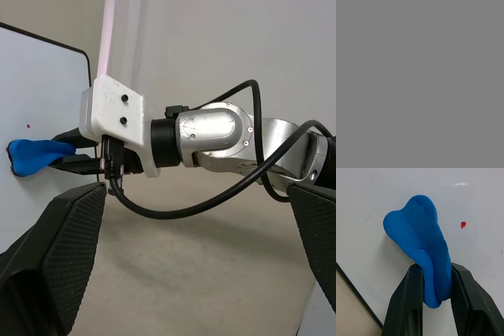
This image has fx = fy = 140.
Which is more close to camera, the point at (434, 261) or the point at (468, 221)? The point at (434, 261).
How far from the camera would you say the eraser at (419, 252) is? 0.092 m.
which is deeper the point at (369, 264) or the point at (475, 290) The point at (369, 264).
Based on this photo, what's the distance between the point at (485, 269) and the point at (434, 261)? 0.062 m.
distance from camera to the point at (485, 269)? 0.123 m.
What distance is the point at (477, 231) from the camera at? 0.119 m.
